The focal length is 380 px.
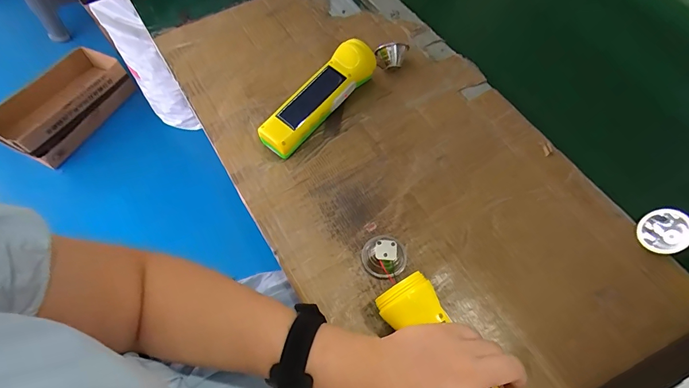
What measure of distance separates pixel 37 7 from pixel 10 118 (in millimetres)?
532

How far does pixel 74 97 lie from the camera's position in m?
1.165

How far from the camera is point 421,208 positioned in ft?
1.323

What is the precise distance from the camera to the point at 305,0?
55.8 centimetres

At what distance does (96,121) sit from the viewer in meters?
1.242

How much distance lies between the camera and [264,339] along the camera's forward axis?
1.034 ft

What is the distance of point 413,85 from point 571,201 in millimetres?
228

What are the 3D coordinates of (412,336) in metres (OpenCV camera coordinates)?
(0.053, 0.110, 0.292)

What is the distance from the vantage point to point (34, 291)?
20.9 centimetres

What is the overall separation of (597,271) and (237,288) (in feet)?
1.148

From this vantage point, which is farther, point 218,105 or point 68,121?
point 68,121

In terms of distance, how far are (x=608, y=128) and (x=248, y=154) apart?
2.789ft

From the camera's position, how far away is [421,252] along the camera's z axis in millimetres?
384

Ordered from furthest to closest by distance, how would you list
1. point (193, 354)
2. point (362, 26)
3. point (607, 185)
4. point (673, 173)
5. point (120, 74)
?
1. point (120, 74)
2. point (607, 185)
3. point (673, 173)
4. point (362, 26)
5. point (193, 354)

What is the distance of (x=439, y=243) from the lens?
1.269 ft

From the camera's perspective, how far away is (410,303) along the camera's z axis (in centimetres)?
31.4

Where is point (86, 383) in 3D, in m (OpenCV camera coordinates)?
(-0.117, 0.086, 0.171)

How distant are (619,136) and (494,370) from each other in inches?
32.28

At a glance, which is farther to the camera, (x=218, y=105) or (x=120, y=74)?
(x=120, y=74)

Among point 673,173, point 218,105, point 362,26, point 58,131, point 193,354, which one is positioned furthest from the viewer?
point 58,131

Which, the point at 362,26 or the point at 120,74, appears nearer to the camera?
the point at 362,26

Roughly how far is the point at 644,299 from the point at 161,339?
0.440 metres

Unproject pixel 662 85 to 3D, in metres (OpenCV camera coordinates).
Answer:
(0.660, -0.225, 0.781)
